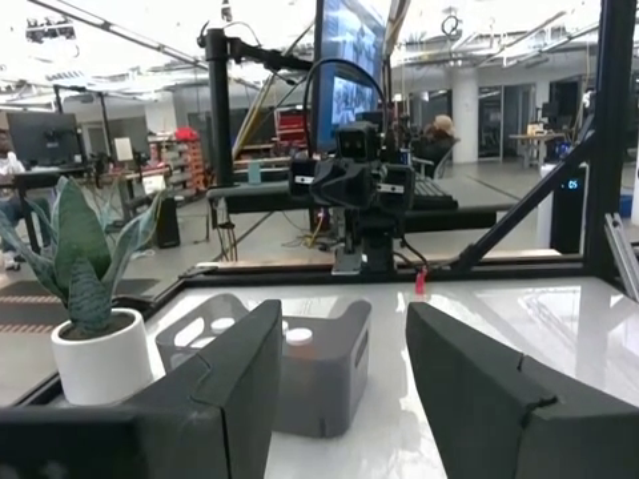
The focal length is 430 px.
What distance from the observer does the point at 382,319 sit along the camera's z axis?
1.672 feet

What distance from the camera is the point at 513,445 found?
0.062 m

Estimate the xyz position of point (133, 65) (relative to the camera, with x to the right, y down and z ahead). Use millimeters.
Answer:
(-1915, -1789, 4372)

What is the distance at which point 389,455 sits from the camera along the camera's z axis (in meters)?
0.320

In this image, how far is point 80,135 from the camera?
4120 millimetres

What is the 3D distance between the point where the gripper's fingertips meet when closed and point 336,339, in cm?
25.7

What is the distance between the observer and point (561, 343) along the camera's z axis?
1.417 ft

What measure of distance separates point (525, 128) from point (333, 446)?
4722mm

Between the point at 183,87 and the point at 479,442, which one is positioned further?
the point at 183,87

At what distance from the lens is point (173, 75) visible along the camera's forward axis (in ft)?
14.552

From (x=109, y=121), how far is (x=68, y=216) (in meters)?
4.613

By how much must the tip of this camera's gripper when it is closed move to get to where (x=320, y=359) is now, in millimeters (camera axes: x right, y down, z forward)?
(-7, 75, 228)

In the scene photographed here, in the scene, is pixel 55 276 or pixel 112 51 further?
pixel 112 51

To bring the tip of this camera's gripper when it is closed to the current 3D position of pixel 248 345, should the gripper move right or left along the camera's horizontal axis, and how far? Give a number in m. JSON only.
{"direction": "left", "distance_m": 0.020}

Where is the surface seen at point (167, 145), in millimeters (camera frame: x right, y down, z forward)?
(-1533, -942, 4283)

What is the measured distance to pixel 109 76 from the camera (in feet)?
14.394

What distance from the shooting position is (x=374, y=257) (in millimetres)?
655

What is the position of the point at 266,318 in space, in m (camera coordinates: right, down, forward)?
(-0.011, 0.017, 0.093)

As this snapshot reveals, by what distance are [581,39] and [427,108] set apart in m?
1.526

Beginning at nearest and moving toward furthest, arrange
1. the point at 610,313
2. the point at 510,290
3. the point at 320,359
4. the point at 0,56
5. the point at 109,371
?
1. the point at 320,359
2. the point at 109,371
3. the point at 610,313
4. the point at 510,290
5. the point at 0,56

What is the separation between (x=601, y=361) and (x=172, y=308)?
50.5 centimetres

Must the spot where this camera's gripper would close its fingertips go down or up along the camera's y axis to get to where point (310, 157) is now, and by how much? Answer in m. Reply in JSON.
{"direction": "up", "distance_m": 0.130}

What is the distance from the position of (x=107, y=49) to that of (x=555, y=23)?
438.0cm

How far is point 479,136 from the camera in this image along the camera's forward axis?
441.6 centimetres

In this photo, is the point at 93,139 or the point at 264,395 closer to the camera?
the point at 264,395

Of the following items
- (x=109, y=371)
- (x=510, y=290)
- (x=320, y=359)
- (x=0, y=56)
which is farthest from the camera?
(x=0, y=56)

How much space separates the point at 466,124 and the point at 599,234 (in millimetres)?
4066
